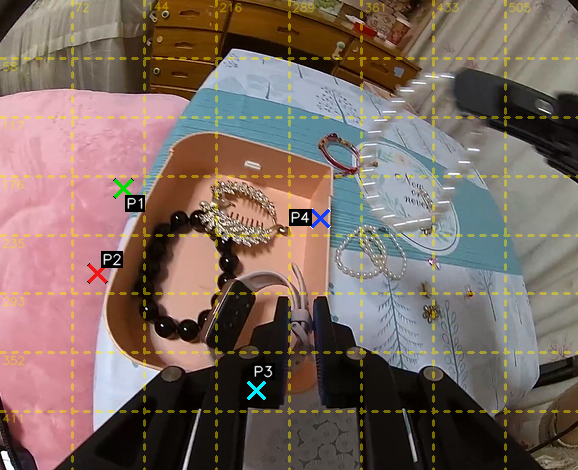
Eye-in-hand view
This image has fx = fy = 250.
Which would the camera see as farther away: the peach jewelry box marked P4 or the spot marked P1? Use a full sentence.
Checking the peach jewelry box marked P4 against the spot marked P1, the farther from the camera turns out to be the spot marked P1.
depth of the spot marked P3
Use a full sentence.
The z-distance from the camera to the spot marked P3 is 6.3 centimetres.
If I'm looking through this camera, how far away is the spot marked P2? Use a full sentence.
The range from the camera to the spot marked P2 is 25.9 centimetres.
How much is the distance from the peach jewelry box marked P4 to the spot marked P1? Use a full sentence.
The real-world distance between the peach jewelry box marked P4 and the spot marked P1 is approximately 32.3 centimetres.
